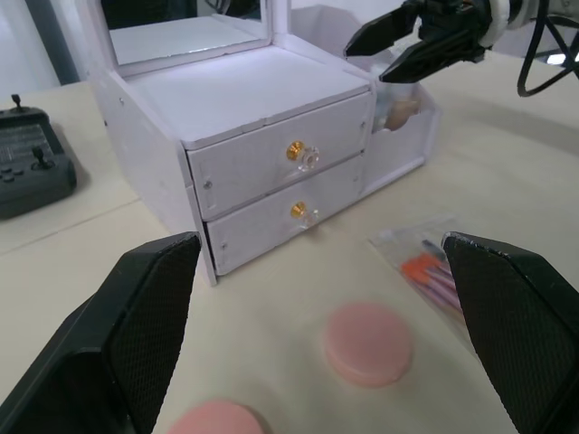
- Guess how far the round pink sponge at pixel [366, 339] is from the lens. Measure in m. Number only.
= 0.221
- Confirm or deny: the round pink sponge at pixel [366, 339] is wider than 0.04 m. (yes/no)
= yes
